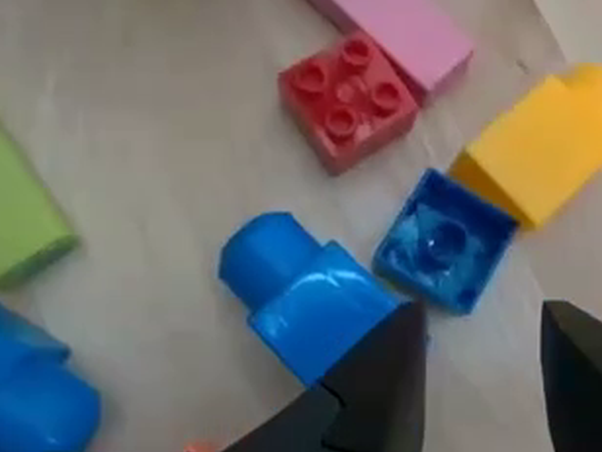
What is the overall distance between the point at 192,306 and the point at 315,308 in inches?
1.91

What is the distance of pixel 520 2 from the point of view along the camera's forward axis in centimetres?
21.5

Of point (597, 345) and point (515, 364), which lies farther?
point (515, 364)

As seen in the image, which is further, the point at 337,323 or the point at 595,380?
the point at 337,323

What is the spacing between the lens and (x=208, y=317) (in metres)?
0.198

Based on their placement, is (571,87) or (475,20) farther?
(475,20)

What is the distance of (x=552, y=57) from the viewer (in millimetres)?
210

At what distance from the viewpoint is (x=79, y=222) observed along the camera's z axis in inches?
8.09

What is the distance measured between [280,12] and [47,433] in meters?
0.142

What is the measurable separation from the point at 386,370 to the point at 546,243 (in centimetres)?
14.0

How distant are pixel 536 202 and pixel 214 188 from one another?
9.9cm

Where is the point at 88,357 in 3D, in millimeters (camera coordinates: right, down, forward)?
(-59, 38, 197)

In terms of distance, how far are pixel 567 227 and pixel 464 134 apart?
47 millimetres

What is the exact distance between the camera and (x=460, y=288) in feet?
0.575

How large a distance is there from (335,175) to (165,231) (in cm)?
5.4

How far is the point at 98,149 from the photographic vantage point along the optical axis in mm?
210

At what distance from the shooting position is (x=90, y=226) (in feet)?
0.672

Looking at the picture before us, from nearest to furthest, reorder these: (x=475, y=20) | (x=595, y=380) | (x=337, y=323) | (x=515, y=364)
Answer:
(x=595, y=380) < (x=337, y=323) < (x=515, y=364) < (x=475, y=20)

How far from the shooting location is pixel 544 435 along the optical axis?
0.186 metres

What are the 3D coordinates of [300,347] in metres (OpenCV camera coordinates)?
(0.001, 0.031, 0.164)

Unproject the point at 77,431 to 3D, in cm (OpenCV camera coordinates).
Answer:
(-5.5, 5.2, 17.5)

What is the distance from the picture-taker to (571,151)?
6.75 inches

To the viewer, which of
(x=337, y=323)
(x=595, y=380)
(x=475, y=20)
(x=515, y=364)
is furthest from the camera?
(x=475, y=20)
